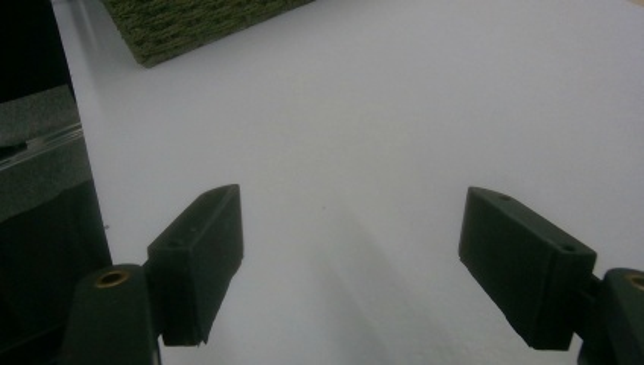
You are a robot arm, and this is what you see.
Tell me if the spot at (544, 133) is nearer to the camera than 40 centimeters.

Yes.

Which lies at a shorter distance from the camera: the spot at (207, 123) or the spot at (199, 288)? Reply in plain English.

Between the spot at (207, 123) and the spot at (199, 288), the one that comes first in depth is the spot at (199, 288).

Which is more close to camera, the spot at (298, 168) or the spot at (395, 47)? Reply in plain English.

Of the spot at (298, 168) and the spot at (395, 47), the shallower in depth is the spot at (298, 168).

Between the spot at (625, 201) and the spot at (143, 277), what's the distance in centimetres? Roughly is fine. Reply in plain English.

The Euclidean distance from the spot at (625, 201) to the spot at (143, 277) measures 25 centimeters.

Given 10 centimeters, is the spot at (143, 277) nearer the camera than that?

Yes.

Where along the depth axis is the spot at (625, 201), counting from the camera in centimetres? Roughly is fine. Reply in plain English.

In camera coordinates, the spot at (625, 201) has a depth of 20 centimeters.

